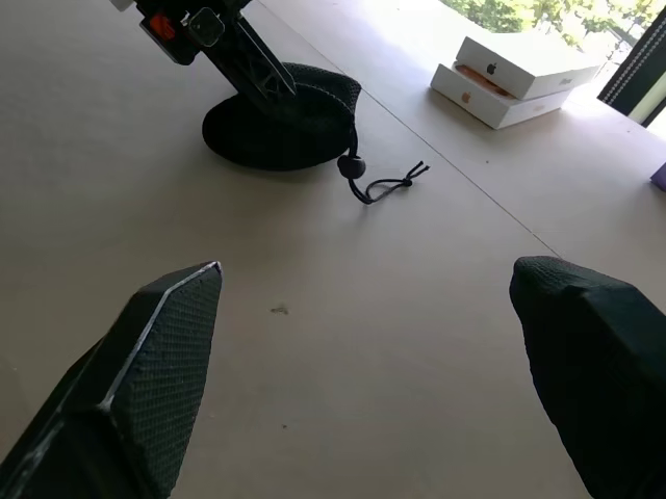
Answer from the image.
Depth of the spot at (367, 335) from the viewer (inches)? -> Approximately 8.2 inches.
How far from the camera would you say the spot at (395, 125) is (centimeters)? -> Roughly 37.3 centimeters from the viewpoint.
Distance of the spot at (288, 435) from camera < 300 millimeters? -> yes
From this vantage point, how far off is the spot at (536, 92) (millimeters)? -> The depth is 423 millimeters.
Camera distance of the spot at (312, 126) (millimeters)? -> Looks like 259 millimeters.
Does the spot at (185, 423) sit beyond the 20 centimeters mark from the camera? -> no
